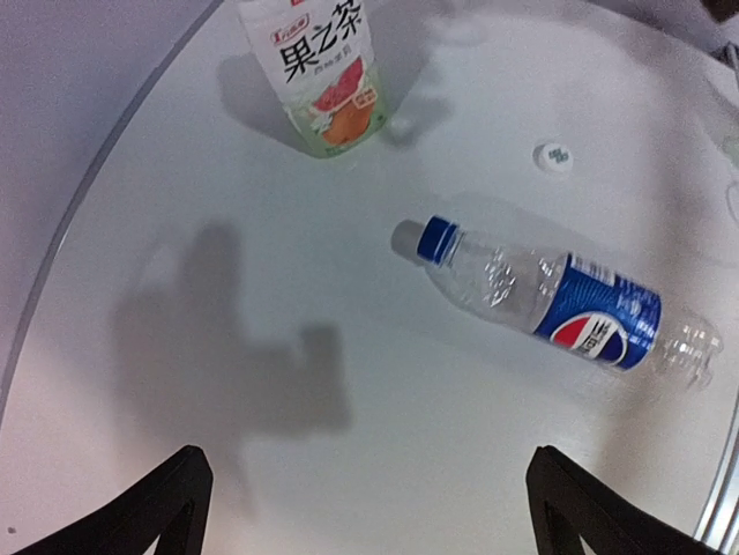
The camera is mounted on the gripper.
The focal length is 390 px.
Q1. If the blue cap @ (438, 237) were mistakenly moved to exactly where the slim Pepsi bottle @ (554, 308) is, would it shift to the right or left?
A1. Right

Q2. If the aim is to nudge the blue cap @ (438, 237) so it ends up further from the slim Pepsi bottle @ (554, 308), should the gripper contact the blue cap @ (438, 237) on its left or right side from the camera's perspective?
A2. Right

